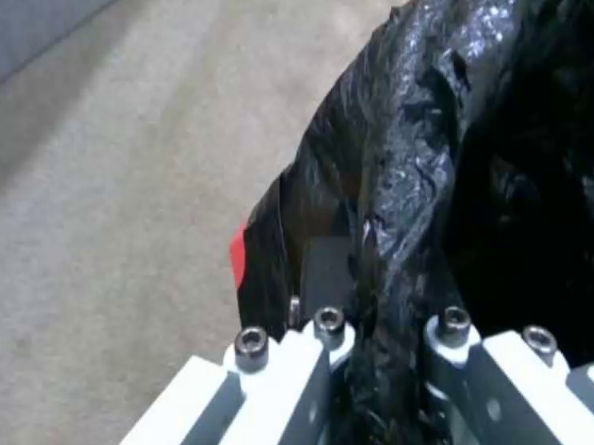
> Which sits in front relative to the camera, pixel (432,2) or pixel (81,164)?
Pixel (432,2)
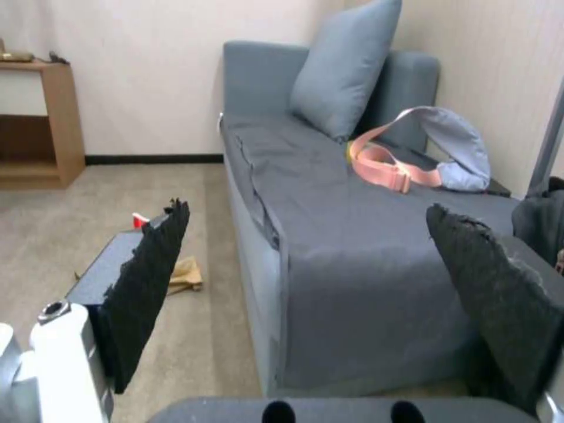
> Which sits in front relative to the camera, pixel (218,276) or pixel (449,380)?
Pixel (449,380)
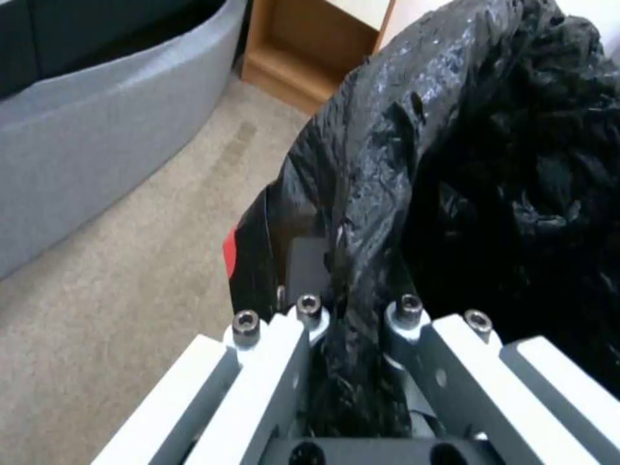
> Which sits in front relative to the camera, pixel (20,58) or pixel (296,89)?
Pixel (20,58)
